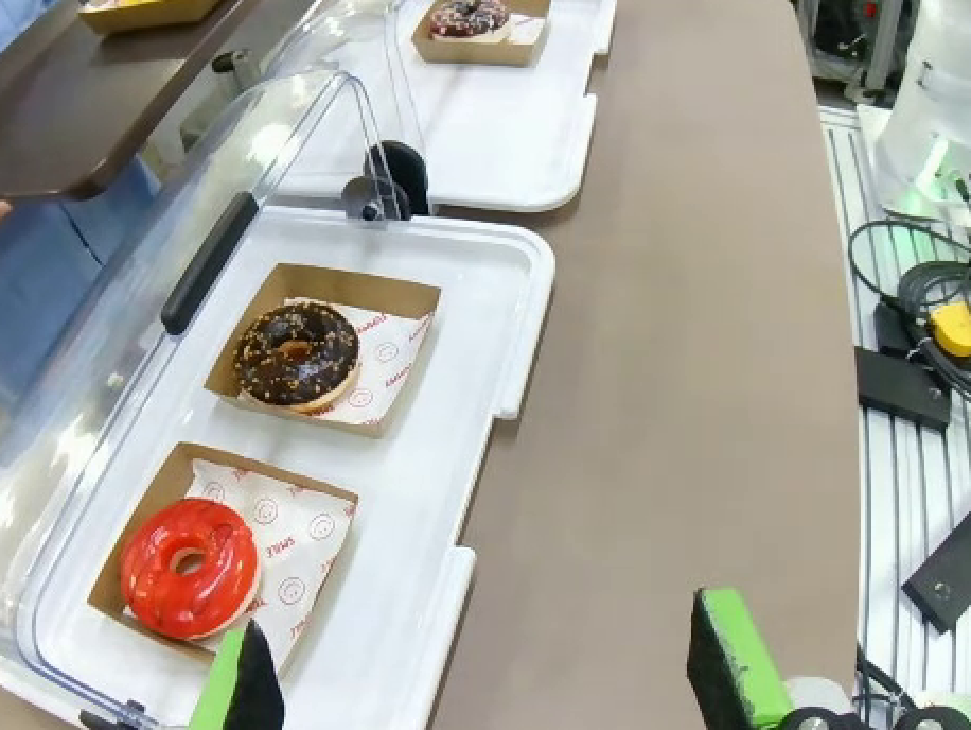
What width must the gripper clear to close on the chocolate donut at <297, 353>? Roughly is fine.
Looks like 9 centimeters.
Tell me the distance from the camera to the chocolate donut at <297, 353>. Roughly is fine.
Roughly 55 centimeters from the viewpoint.
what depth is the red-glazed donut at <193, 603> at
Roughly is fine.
Roughly 44 centimeters.
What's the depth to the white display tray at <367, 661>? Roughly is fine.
44 centimeters, roughly.
